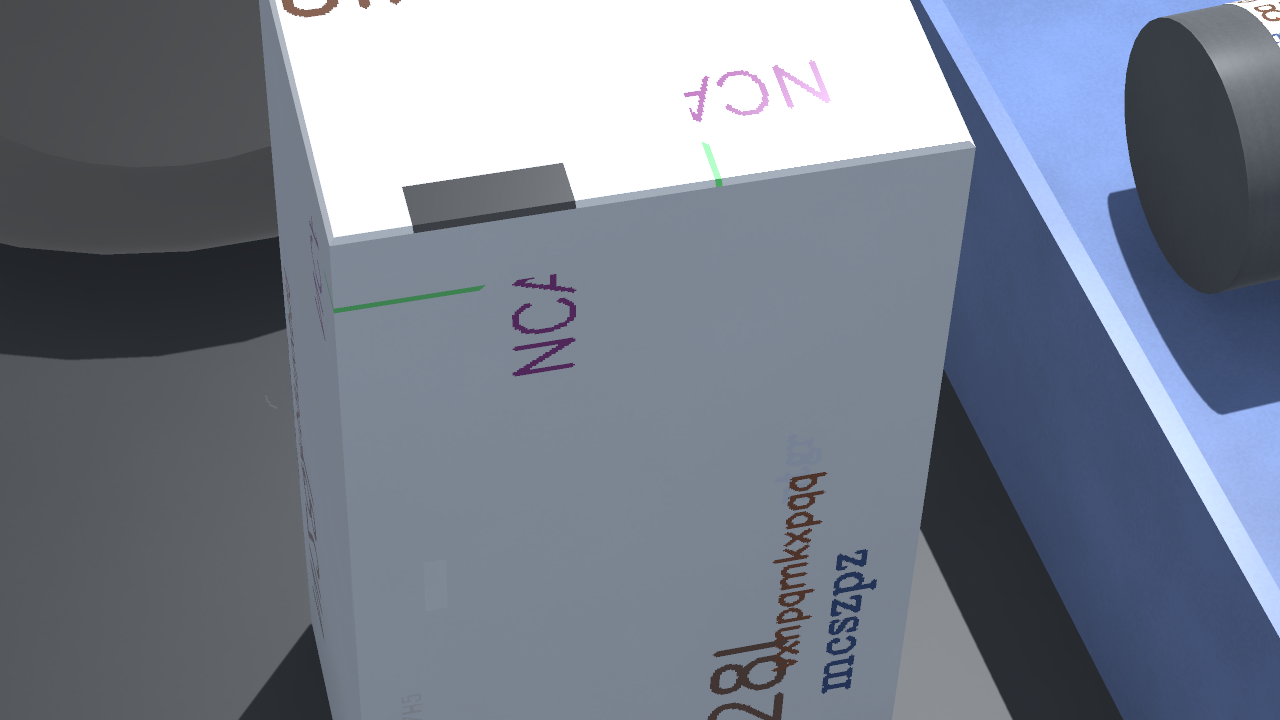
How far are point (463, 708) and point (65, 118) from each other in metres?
0.228

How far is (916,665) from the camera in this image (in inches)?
24.01

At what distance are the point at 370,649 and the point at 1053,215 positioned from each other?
162 millimetres

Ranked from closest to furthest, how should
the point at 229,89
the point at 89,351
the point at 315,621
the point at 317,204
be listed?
1. the point at 317,204
2. the point at 315,621
3. the point at 89,351
4. the point at 229,89

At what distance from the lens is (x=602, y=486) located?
494mm

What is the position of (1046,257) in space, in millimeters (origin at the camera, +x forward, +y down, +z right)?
(590, -19, 76)

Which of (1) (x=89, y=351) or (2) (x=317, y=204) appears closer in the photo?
(2) (x=317, y=204)

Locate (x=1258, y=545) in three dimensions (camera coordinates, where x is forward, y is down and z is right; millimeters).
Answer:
(628, 37, 124)

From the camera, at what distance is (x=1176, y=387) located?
0.656 meters

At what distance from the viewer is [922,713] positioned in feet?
1.976

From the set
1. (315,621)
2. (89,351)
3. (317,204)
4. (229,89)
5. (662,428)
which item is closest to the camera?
(317,204)

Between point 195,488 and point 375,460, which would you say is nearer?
point 375,460

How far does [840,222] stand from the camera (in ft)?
1.515

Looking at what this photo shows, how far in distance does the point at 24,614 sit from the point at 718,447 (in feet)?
0.596

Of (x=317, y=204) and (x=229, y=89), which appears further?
(x=229, y=89)

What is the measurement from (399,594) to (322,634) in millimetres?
88

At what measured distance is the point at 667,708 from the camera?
54.3cm

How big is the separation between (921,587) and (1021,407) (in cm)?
4.1

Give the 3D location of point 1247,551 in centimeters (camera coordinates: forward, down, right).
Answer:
(53.5, 3.3, 10.3)

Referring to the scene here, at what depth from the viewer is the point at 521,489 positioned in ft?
1.606

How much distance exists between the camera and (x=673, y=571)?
51.4 centimetres

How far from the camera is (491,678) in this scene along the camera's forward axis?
52.4 centimetres

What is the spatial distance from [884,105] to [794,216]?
0.021 metres
